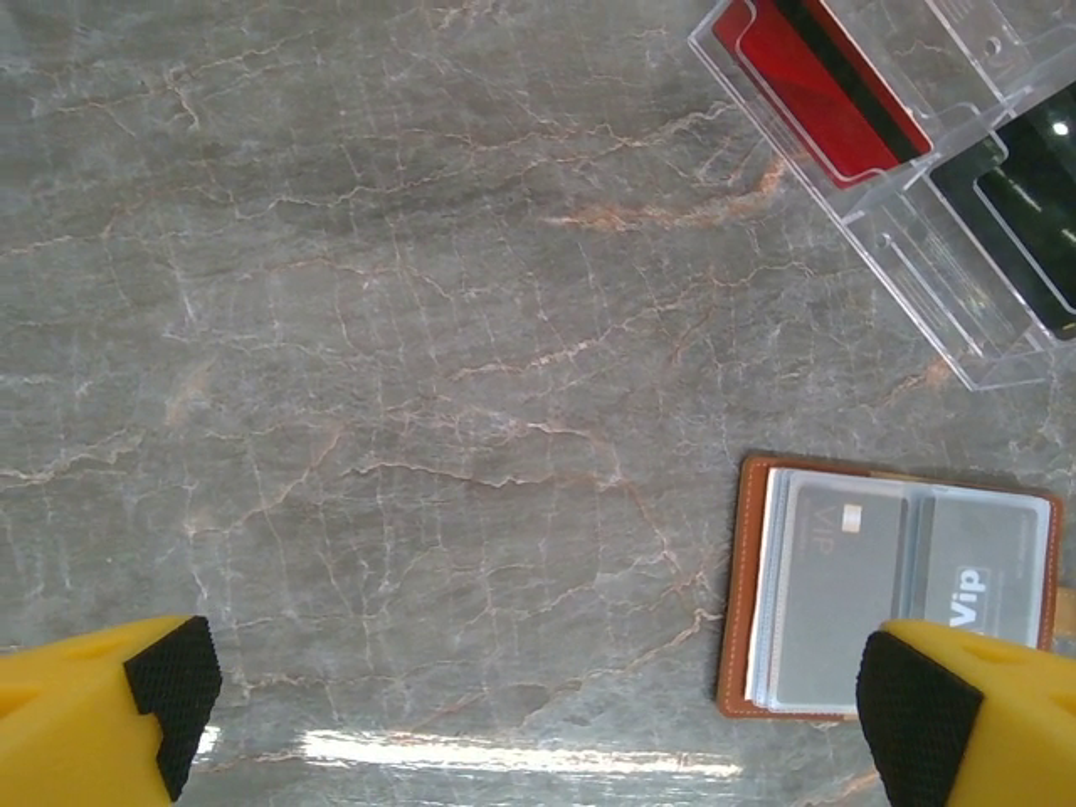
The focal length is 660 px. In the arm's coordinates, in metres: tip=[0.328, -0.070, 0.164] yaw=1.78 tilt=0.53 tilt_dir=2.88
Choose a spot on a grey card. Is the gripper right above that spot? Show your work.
Grey card: at (984, 580)
Going straight down, the gripper lands at: (436, 508)
Offset right in the image ≈ 0.229 m
Offset up in the image ≈ -0.039 m
Image right, in the arm's axes = (cos(yaw), sin(yaw)) = (cos(1.78), sin(1.78)) = (-0.208, 0.978)
Image up, in the arm's axes = (-sin(yaw), cos(yaw)) = (-0.978, -0.208)
Move = offset right × image right + offset up × image up = 0.229 × (-0.208, 0.978) + (-0.039) × (-0.978, -0.208) = (-0.009, 0.232) m
New position = tip + move = (0.328, -0.070) + (-0.009, 0.232) = (0.319, 0.162) m
Length of the move = √((-0.009)² + 0.232²) = 0.232 m
Lined up (within 0.02 m)? 0.232 ≥ 0.02, so no
